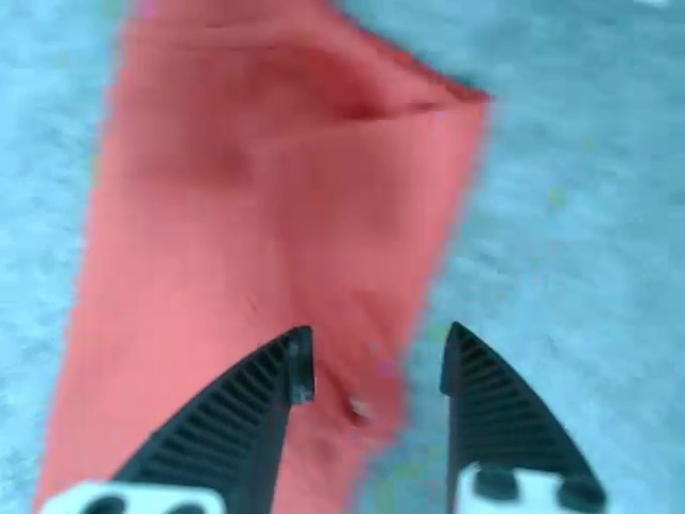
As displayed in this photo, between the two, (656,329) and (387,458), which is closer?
(656,329)

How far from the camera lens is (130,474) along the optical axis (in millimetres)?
79

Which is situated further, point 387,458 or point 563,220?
point 387,458

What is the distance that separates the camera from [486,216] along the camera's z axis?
0.18m

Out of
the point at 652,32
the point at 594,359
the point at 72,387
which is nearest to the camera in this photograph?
the point at 652,32

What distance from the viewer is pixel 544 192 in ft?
0.59

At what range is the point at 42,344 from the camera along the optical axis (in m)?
0.21

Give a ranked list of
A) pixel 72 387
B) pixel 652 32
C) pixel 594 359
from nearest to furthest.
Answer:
pixel 652 32 < pixel 594 359 < pixel 72 387

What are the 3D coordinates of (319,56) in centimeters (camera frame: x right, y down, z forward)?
(-0.8, -7.5, 18.0)

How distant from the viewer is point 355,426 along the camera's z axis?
0.675 feet

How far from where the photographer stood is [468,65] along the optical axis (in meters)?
0.18

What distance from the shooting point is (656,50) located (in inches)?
6.65

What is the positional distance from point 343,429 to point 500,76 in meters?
0.15

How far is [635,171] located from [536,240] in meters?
0.04

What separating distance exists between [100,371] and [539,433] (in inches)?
7.46

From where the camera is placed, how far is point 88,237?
0.20 meters

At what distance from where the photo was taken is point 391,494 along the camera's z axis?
21.0 cm

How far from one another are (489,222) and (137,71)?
0.485 feet

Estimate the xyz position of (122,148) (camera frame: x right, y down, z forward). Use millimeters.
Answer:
(-87, -44, 194)

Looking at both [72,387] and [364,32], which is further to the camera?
[72,387]

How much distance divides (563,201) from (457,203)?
39 millimetres

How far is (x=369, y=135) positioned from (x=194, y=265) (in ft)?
0.29

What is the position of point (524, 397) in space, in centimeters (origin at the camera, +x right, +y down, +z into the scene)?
(3.7, 2.8, 9.7)
